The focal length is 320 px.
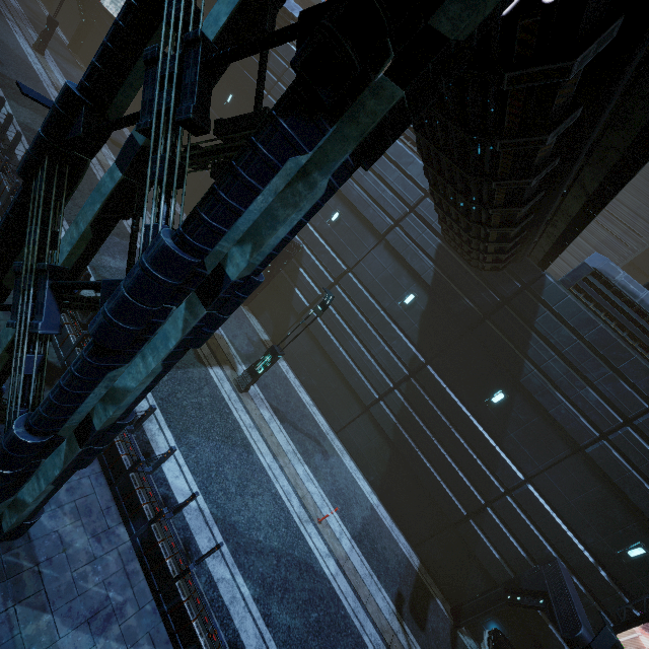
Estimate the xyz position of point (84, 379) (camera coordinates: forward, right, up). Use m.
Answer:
(3.50, -2.59, -0.60)

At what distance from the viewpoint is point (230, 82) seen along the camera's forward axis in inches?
832

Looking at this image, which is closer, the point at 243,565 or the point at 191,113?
the point at 191,113

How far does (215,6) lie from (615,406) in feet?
52.6

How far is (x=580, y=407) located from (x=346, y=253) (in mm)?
11976

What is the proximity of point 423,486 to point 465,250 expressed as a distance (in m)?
10.5

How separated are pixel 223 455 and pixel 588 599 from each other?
1432 centimetres

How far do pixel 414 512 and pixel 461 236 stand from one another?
12218 millimetres

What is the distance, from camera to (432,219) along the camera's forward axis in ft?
49.5

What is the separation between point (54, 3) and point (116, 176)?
45610mm

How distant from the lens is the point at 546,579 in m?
11.8

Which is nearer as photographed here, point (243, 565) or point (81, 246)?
point (81, 246)

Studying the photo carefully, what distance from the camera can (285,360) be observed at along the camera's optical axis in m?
18.2

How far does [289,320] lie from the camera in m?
18.2

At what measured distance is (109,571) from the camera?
253 inches

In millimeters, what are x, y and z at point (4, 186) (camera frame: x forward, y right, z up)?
(10477, -10329, 4469)

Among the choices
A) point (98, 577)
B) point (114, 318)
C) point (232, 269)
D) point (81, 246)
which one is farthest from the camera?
point (98, 577)

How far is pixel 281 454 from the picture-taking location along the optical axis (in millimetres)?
12508

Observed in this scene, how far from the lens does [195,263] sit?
3016 mm

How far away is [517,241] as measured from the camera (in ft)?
34.5

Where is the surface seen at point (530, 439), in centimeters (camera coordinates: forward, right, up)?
(1315, 836, -466)

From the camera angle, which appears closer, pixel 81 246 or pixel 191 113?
pixel 191 113

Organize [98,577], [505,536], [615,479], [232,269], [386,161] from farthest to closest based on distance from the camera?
[386,161] > [505,536] > [615,479] > [98,577] > [232,269]
